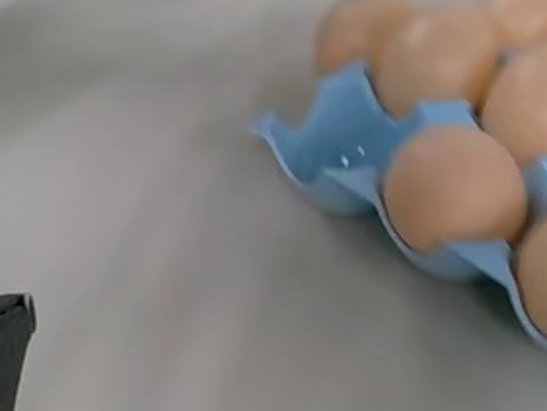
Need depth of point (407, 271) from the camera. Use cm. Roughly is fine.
Approx. 25 cm.
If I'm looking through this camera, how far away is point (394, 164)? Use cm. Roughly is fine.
Approx. 23 cm.
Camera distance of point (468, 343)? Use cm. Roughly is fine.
Approx. 23 cm.
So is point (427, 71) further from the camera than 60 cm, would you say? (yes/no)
No.
